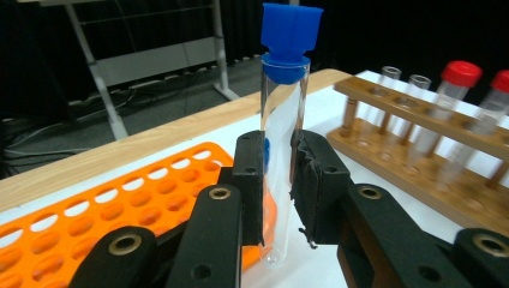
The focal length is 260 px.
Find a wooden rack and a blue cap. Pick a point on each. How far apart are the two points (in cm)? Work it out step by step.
Wooden rack: pixel (471, 199), depth: about 24.3 cm
Blue cap: pixel (291, 21), depth: about 6.0 cm
Offset in the image plane: about 21.3 cm
Depth offset = 24.3 - 6.0 = 18.3 cm
Straight-line distance = sqrt(offset in the image plane^2 + depth offset^2) = sqrt(21.3^2 + 18.3^2) = 28.1 cm
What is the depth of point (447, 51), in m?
0.867
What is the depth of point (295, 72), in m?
0.064
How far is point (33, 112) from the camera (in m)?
1.415
